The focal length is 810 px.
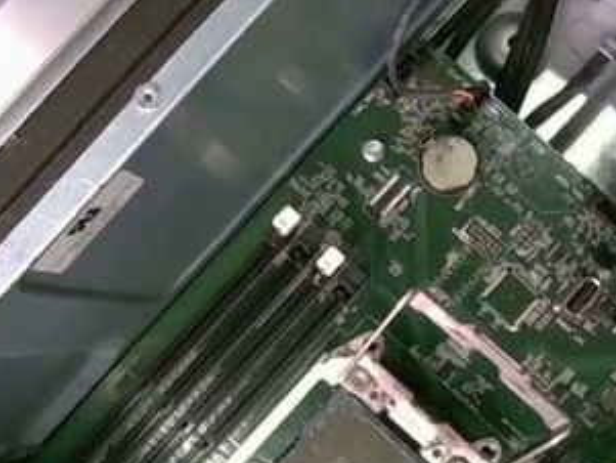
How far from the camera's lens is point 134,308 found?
0.269 meters

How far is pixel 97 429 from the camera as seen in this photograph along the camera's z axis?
291 mm

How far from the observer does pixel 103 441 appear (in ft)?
0.967

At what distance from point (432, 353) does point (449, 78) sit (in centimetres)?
10.0

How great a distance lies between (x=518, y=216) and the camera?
28.8 cm

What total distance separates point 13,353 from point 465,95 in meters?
0.164

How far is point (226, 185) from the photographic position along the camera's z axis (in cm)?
24.8

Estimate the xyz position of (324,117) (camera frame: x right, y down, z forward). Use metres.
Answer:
(0.006, -0.040, 0.290)

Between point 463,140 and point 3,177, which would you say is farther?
point 463,140

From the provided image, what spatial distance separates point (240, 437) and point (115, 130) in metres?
0.165

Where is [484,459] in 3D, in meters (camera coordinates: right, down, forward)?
(0.059, 0.077, 0.265)

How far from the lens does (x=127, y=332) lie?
289 millimetres

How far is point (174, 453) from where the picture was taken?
0.291 m

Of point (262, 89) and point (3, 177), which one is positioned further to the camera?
point (262, 89)

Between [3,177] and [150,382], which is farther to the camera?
[150,382]

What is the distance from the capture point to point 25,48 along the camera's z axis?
33.6 centimetres

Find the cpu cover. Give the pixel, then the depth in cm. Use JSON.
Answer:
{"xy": [533, 396], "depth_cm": 27.7}

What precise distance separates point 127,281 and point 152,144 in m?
0.094
